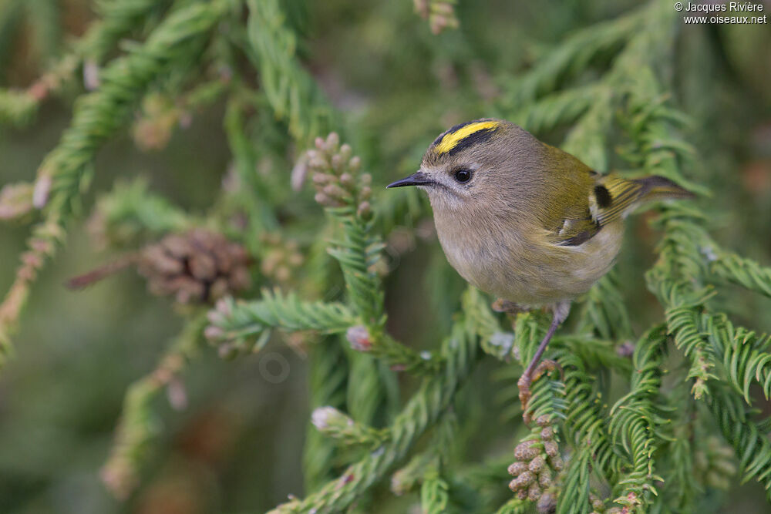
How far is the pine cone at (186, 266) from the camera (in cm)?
342.7
